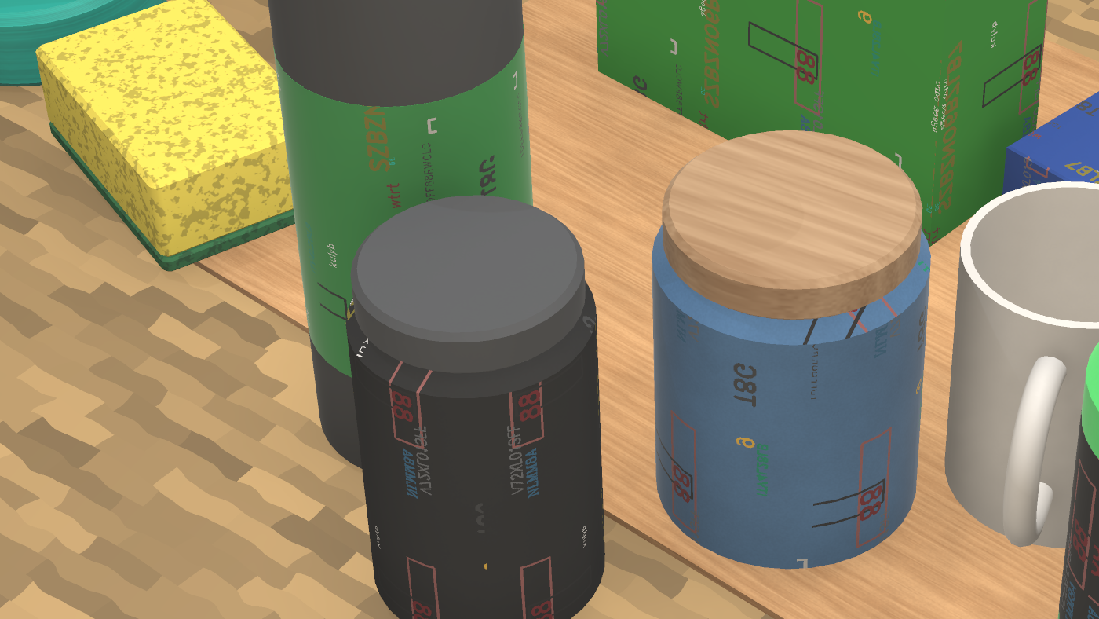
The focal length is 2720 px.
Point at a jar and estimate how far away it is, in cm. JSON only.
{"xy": [478, 412], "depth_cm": 76.8}
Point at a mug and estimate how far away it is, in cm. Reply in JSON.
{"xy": [1023, 357], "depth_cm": 81.3}
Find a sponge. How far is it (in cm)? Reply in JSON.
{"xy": [173, 128], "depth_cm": 98.1}
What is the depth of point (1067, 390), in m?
0.814
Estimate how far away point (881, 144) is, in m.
0.966
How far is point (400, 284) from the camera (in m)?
0.773
